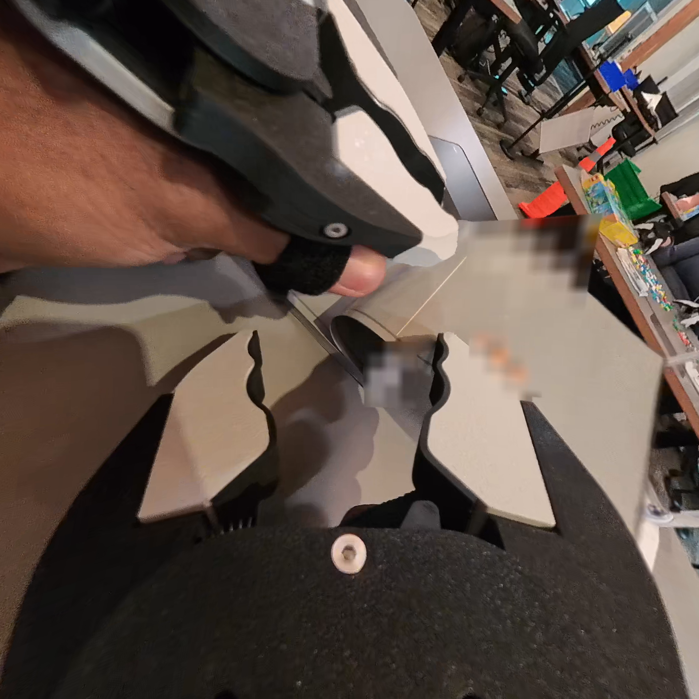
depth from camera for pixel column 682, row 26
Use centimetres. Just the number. 390.4
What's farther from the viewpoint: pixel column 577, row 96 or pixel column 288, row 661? pixel column 577, row 96
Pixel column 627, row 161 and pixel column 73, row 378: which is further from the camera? pixel column 627, row 161
